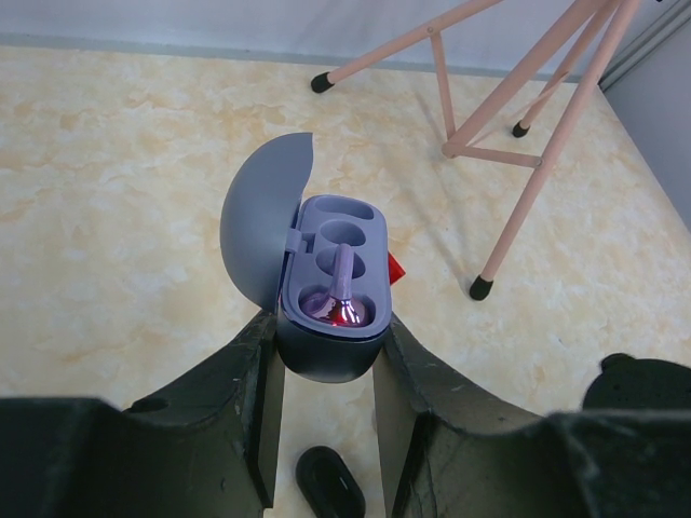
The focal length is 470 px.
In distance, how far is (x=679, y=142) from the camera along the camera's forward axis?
802 millimetres

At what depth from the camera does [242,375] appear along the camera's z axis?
88 millimetres

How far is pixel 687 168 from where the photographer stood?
79.6 cm

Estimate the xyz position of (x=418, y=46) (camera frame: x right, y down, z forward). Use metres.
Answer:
(0.101, -0.296, 0.652)

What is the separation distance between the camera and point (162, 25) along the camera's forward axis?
49.6 centimetres

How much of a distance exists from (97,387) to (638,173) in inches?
32.37

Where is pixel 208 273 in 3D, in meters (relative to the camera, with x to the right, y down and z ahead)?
(-0.121, 0.013, 0.408)

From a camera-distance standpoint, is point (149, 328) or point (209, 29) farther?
point (209, 29)

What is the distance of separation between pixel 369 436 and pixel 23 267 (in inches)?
12.31

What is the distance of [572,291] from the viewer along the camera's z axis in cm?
58.4

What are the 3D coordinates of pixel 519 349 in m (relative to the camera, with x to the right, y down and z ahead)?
(0.188, 0.097, 0.511)

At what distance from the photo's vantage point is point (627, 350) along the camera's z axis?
0.577m

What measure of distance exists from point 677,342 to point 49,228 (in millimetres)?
734

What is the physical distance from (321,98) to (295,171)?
0.470m

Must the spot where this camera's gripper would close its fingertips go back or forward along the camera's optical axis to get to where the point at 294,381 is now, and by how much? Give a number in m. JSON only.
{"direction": "forward", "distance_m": 0.248}

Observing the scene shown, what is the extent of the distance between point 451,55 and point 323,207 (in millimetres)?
655

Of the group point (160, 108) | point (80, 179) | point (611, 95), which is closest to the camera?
point (80, 179)

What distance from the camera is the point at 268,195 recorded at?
0.115 meters

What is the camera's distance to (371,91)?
600 mm

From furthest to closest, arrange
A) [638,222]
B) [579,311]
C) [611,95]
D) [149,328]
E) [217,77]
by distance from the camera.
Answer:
[611,95] > [638,222] > [579,311] > [217,77] > [149,328]

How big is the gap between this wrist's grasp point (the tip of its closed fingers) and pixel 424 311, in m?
0.346

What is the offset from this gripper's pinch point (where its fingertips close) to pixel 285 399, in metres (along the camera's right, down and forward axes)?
(-0.045, 0.098, 0.238)

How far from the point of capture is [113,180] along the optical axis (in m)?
0.409

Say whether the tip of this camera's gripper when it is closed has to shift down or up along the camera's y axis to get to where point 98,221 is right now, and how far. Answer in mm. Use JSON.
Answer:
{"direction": "up", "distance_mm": 51}

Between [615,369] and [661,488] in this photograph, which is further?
[615,369]

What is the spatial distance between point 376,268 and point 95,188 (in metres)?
0.365

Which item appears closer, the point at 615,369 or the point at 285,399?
the point at 615,369
